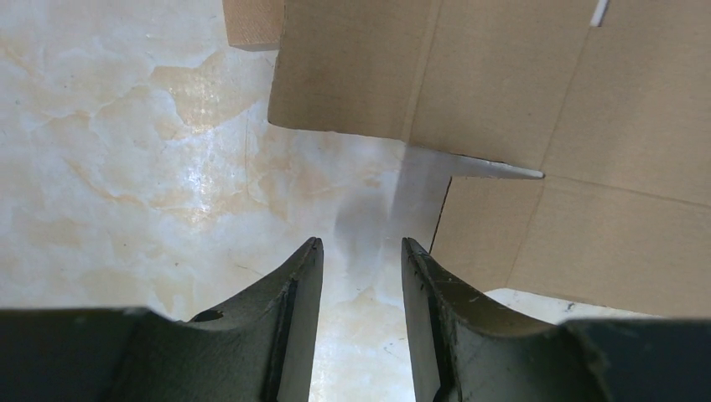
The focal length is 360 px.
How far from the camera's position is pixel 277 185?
16.2 centimetres

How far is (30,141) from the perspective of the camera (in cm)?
15.5

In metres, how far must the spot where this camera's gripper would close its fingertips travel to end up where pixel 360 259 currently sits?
0.03

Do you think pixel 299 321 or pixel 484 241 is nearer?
pixel 299 321

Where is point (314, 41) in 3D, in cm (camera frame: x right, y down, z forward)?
(-1.8, -6.1, 13.8)

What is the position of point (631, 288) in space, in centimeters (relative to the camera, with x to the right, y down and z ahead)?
(13.8, 4.5, 18.3)

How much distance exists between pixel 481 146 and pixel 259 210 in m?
0.10

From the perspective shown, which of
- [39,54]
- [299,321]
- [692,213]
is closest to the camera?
[299,321]

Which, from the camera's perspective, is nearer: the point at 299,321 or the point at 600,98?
the point at 299,321

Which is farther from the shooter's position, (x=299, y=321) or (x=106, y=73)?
(x=106, y=73)

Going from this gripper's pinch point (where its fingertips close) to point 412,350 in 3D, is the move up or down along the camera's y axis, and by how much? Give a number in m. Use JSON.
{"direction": "down", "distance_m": 0.027}

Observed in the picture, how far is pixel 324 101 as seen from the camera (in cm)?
14.8

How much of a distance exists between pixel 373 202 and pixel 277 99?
6.0 centimetres

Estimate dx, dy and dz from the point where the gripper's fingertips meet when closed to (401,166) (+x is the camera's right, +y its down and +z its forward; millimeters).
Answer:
(18, -35, 11)

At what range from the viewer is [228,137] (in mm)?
155

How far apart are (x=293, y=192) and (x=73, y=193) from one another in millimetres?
100

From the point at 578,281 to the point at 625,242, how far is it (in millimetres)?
30

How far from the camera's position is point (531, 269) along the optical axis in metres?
0.18

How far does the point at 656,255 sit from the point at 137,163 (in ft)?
0.82

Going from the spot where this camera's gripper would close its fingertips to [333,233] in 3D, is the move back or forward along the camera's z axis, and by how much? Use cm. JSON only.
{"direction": "forward", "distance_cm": 2.0}

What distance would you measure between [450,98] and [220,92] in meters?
0.10

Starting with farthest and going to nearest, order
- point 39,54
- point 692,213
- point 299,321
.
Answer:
point 692,213 → point 39,54 → point 299,321

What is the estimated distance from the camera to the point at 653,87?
15.3 cm

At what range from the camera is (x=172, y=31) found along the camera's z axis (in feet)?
0.47

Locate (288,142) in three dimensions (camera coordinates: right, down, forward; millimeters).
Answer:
(-32, -25, 156)

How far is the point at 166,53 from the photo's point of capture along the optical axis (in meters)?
0.14

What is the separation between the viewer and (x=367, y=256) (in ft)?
0.57
